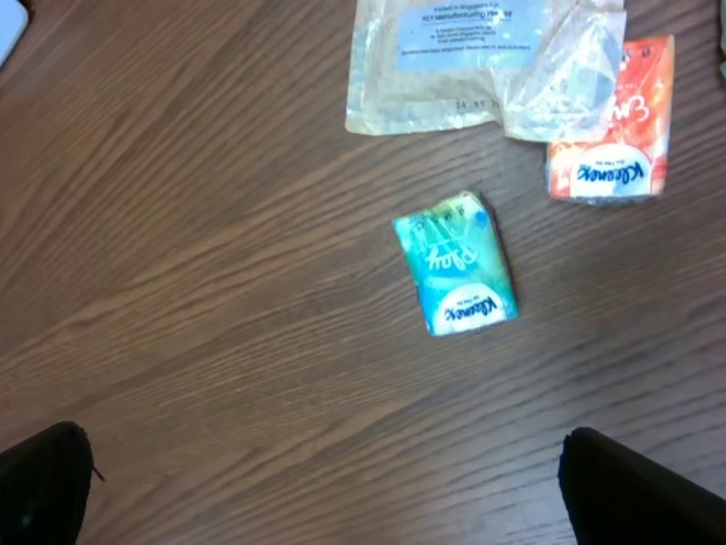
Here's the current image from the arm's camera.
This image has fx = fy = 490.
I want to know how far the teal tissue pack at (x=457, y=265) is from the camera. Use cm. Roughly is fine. Somewhere near 27 cm.
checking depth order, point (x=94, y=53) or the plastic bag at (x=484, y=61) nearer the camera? The plastic bag at (x=484, y=61) is nearer.
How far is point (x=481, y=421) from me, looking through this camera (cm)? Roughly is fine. Roughly 32 cm.
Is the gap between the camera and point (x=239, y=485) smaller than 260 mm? no
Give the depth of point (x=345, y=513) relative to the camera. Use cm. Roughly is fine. Around 36 cm.
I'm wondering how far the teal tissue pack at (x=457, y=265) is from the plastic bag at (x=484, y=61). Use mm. Looks like 107 mm.
